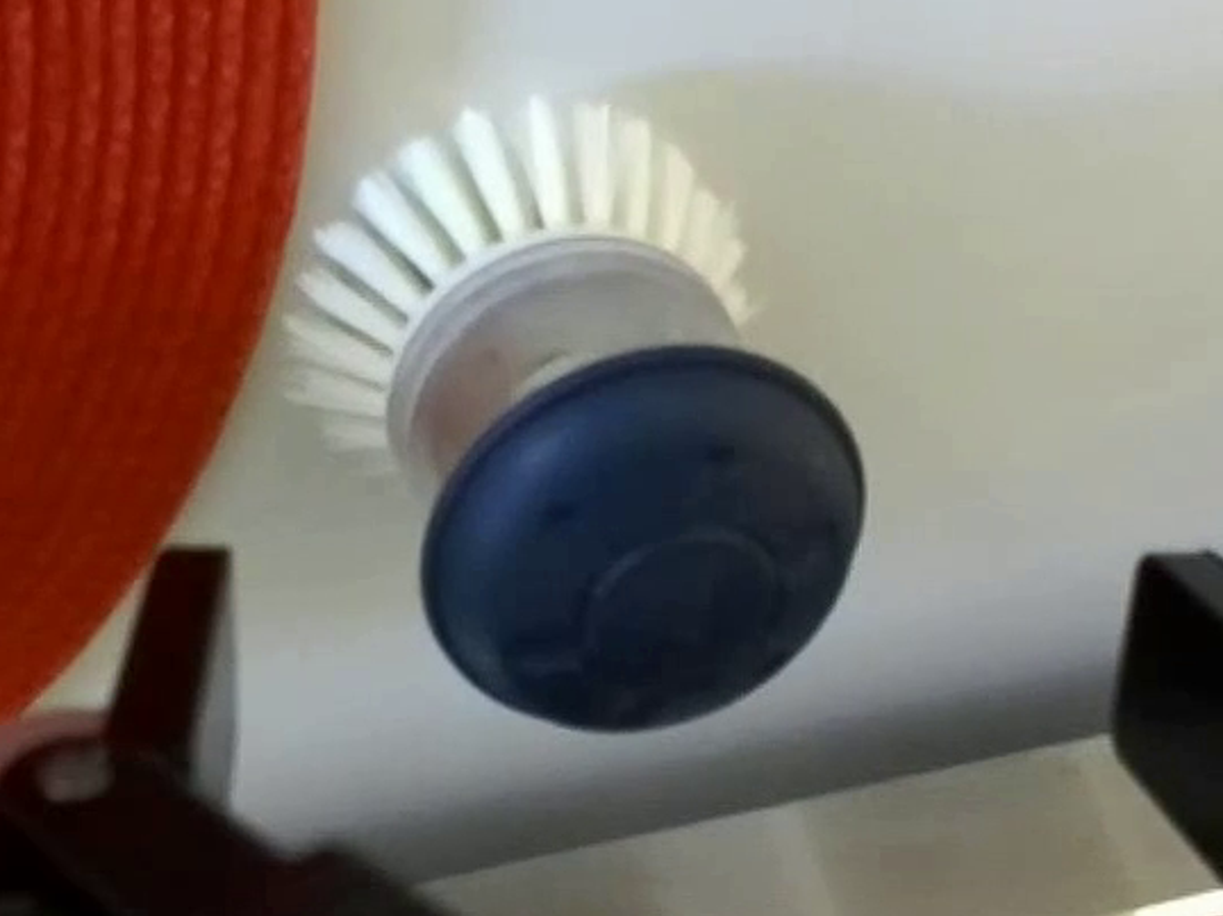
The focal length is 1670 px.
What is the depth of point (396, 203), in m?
0.251
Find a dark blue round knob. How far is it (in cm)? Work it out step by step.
Position in the image: (649, 514)
Edge pixels: (446, 649), (847, 430)
Apparent size = √((847 − 446)² + (649 − 430)²) = 457 px
Real size ≈ 5.6 cm
Depth = focal length × real size / apparent size = 1670 × 5.6 / 457 = 20.5 cm
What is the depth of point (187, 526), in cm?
27.7
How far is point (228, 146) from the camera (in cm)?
23.8
